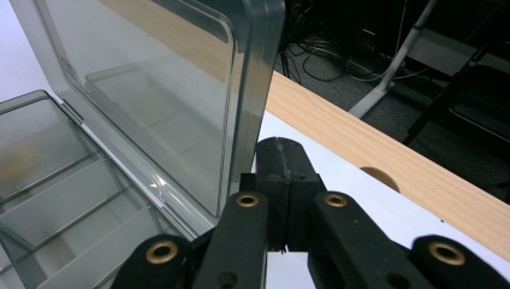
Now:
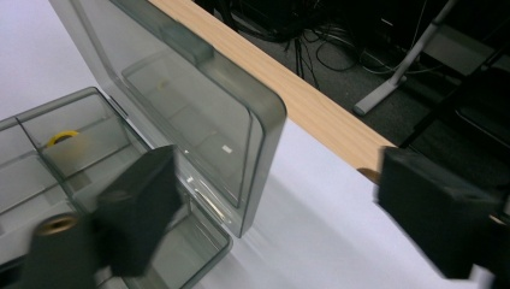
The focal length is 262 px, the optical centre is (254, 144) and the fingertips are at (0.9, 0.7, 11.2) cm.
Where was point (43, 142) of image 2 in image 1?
out of view
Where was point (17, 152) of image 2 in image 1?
out of view
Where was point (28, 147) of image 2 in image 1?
out of view
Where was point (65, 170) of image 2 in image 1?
[4, 191]
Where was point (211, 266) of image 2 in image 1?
out of view
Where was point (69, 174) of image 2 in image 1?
[8, 195]
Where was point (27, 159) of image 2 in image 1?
out of view
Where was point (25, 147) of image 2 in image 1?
out of view
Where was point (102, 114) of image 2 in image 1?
[53, 122]
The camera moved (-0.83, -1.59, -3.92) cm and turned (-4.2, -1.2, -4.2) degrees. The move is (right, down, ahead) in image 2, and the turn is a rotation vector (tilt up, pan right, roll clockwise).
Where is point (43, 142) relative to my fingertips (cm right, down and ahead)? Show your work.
Same point in image 1: out of view, so can't triangulate
Estimated depth ≈ 24.1 cm
Right of the camera ≈ -19.6 cm
Down from the camera ≈ -0.1 cm
Offset = (right, down, depth) − fingertips = (-19.6, -0.1, 24.1) − (0.9, 0.7, 11.2) = (-20.5, -0.8, 12.9) cm
Would closing now pinch that exact spot? no
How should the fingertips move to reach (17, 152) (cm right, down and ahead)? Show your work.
Same point in image 1: out of view, so can't triangulate
Estimated depth ≈ 23.0 cm
Right of the camera ≈ -21.0 cm
Down from the camera ≈ 0.7 cm
Offset = (right, down, depth) − fingertips = (-21.0, 0.7, 23.0) − (0.9, 0.7, 11.2) = (-21.9, 0.0, 11.8) cm
Would closing now pinch that exact spot? no
